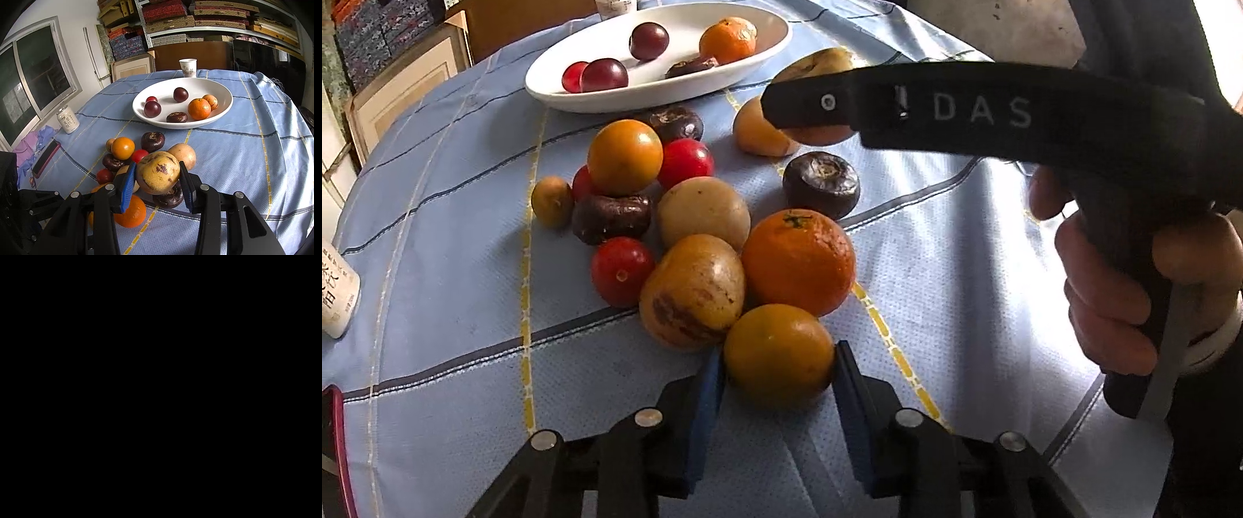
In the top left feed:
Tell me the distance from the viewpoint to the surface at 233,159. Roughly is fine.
Roughly 169 millimeters.

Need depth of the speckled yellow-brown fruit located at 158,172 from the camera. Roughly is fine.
Roughly 95 millimeters.

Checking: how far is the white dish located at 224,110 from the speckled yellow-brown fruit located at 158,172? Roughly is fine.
Roughly 194 millimeters.

